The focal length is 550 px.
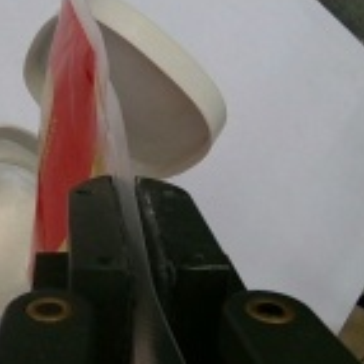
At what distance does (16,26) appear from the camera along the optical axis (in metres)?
0.34

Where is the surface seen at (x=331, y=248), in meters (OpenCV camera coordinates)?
(0.104, 0.048, 0.422)

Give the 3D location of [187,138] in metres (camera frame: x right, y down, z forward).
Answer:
(0.001, -0.015, 0.196)

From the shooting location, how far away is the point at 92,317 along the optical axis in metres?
0.07

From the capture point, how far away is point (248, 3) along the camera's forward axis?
42.7 cm

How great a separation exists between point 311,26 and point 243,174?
0.13 metres

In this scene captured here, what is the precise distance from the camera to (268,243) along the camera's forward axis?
0.40 metres

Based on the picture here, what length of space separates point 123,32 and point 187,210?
88 millimetres

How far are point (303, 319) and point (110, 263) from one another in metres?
0.03

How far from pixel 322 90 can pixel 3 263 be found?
26.8 cm

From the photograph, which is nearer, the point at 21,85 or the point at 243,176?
the point at 21,85

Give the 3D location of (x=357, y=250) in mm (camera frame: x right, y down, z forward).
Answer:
(124, 51, 431)

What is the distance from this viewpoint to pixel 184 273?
0.09 metres

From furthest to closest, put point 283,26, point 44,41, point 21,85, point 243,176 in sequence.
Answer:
point 283,26
point 243,176
point 21,85
point 44,41

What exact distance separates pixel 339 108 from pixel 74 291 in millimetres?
394

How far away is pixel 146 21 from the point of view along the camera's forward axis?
0.591ft

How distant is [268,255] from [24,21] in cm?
22.6

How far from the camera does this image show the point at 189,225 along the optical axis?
0.323 ft

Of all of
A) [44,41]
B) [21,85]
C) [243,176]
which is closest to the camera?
[44,41]

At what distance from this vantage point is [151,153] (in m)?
0.21

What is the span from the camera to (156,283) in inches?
3.47

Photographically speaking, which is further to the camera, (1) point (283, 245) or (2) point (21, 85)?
(1) point (283, 245)
